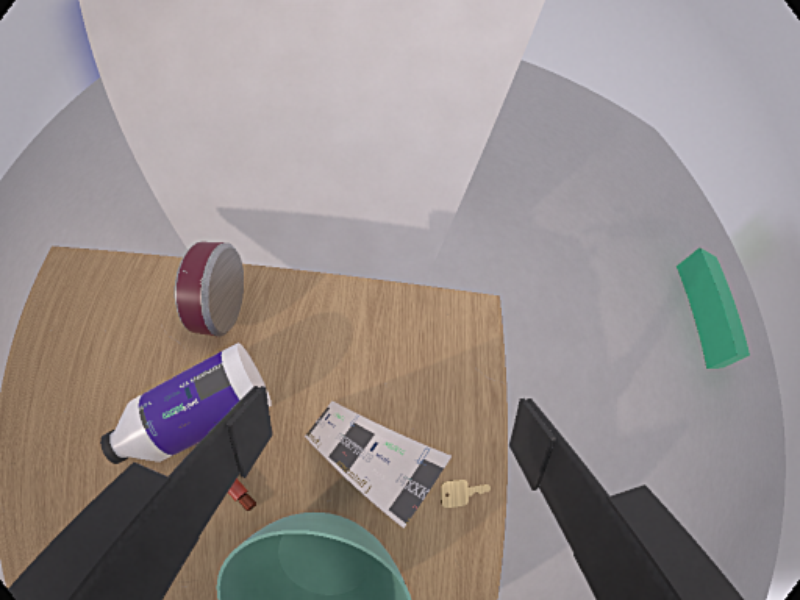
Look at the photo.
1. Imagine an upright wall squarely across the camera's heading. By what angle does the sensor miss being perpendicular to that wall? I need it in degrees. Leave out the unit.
28
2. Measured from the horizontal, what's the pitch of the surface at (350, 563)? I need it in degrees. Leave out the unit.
0
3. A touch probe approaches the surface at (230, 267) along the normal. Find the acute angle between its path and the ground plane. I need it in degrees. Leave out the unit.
0
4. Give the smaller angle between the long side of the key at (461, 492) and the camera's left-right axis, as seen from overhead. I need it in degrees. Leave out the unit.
2
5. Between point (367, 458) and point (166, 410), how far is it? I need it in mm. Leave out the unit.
159
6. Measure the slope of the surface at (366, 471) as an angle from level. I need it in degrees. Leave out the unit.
60
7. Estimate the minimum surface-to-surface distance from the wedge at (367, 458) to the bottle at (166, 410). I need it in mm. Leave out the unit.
40
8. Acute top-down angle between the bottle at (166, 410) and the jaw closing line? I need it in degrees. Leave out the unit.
35
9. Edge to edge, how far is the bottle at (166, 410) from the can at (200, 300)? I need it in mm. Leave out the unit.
17
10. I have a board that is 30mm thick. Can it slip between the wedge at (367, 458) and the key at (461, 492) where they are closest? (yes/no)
Yes.
